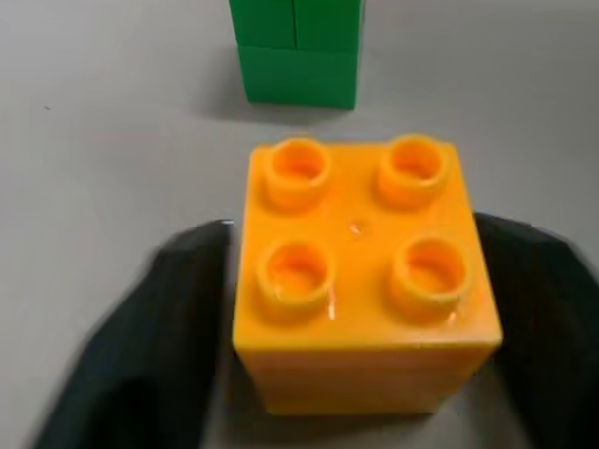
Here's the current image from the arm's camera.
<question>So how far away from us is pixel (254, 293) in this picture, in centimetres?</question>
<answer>~6.5 centimetres</answer>
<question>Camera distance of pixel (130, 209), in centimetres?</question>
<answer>~10.7 centimetres</answer>
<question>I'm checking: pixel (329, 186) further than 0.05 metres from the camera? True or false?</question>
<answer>True</answer>
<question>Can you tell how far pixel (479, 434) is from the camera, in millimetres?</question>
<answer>~77 millimetres</answer>
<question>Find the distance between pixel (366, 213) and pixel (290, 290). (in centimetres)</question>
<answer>~1.8 centimetres</answer>
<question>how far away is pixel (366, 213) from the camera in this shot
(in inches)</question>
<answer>~2.9 inches</answer>
